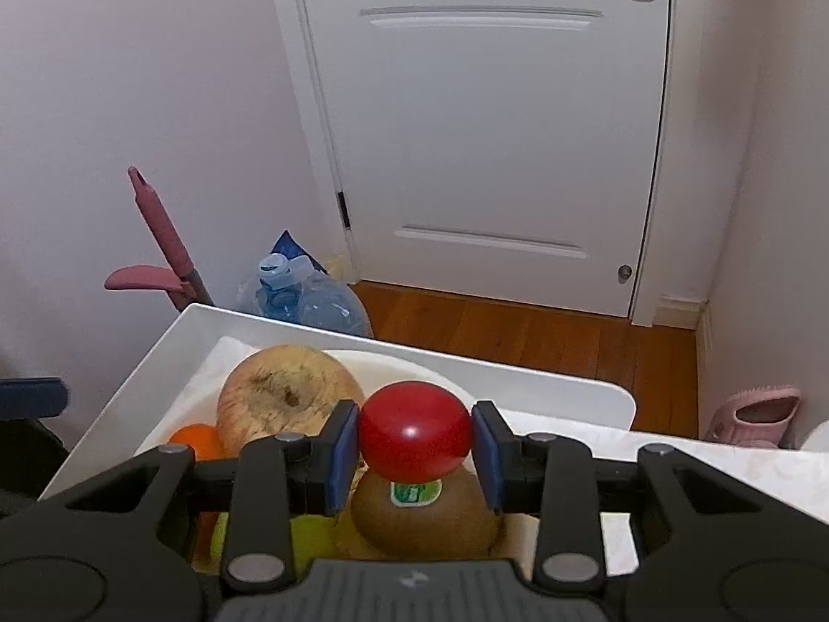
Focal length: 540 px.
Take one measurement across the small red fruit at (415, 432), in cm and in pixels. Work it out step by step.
Physical size ≈ 2.7 cm
Opposite edges: (415, 381), (415, 484)
Size in pixels = 484 − 381 = 103 px
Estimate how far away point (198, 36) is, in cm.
86.0
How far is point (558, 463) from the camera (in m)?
0.089
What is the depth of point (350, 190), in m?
1.355
